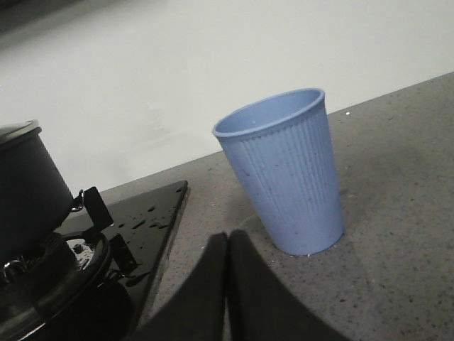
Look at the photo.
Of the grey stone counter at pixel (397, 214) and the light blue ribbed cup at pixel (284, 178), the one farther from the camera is the grey stone counter.
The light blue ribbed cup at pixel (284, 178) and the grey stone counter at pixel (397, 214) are 102mm apart.
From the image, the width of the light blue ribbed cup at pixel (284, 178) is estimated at 66mm.
